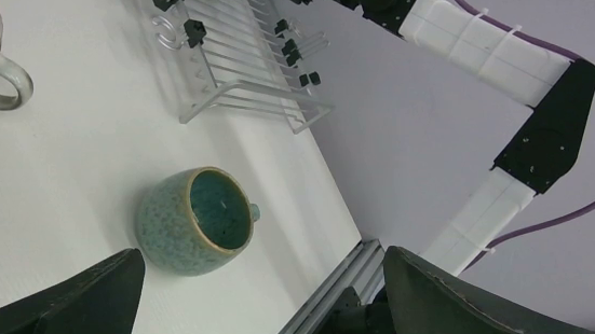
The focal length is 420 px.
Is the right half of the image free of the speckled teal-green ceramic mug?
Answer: Yes
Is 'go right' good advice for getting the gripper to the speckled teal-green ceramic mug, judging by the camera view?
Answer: No
